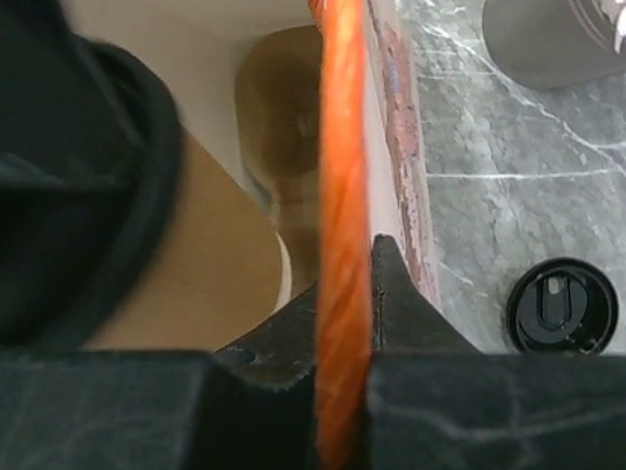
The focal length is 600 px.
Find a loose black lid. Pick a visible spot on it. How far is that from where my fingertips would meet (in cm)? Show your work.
Where the fingertips would meet: at (371, 247), depth: about 14.9 cm
Loose black lid: at (558, 307), depth: about 47.0 cm
Ahead = object depth - fingertip depth = 47.0 - 14.9 = 32.1 cm
Right of the fingertips: about 13.7 cm
Down from the fingertips: about 8.8 cm
Distance = sqrt(ahead^2 + right^2 + down^2) = sqrt(32.1^2 + 13.7^2 + 8.8^2) = 36.0 cm
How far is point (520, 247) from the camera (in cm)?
47.2
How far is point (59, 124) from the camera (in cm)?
10.7
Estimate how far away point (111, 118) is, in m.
0.119
